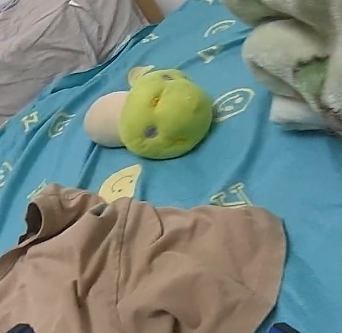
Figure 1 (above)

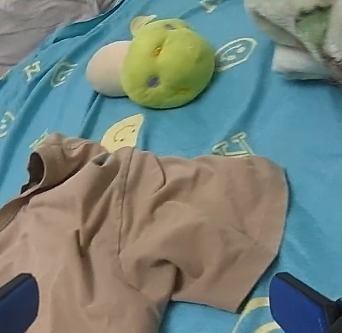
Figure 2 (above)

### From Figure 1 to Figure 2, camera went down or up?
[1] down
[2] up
[1] down

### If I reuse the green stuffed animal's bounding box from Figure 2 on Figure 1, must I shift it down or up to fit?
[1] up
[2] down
[2] down

